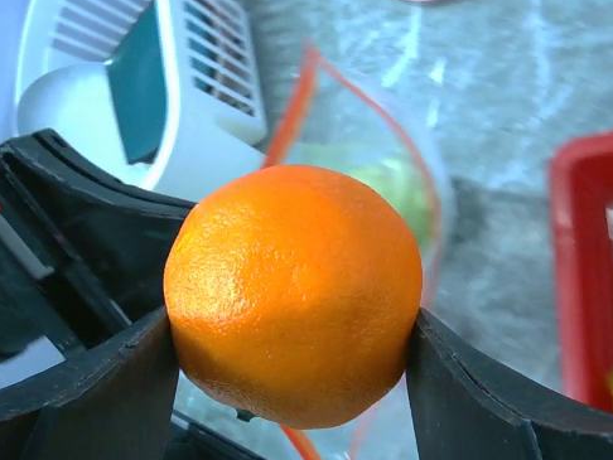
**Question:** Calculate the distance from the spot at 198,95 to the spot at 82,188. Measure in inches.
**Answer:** 11.8 in.

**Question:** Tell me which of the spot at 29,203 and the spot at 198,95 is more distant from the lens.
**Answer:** The spot at 198,95.

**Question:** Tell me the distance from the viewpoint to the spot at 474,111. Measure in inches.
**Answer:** 17.2 in.

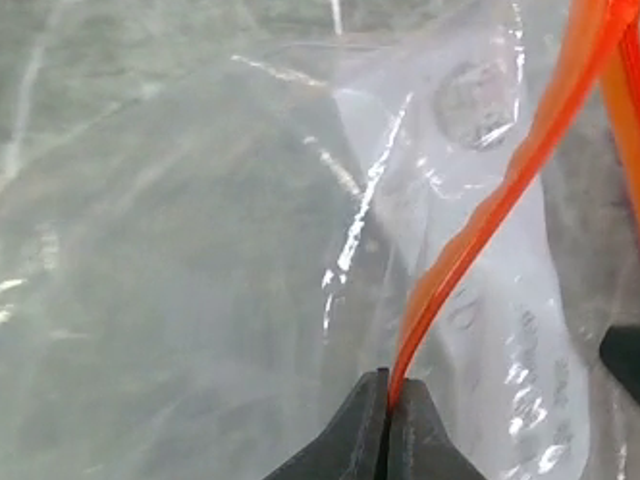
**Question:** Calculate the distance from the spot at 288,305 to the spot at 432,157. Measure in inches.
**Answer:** 3.8 in.

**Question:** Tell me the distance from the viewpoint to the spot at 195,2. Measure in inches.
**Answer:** 12.8 in.

